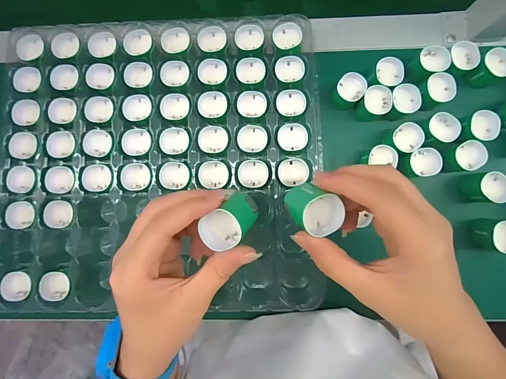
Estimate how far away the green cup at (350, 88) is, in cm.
32.8
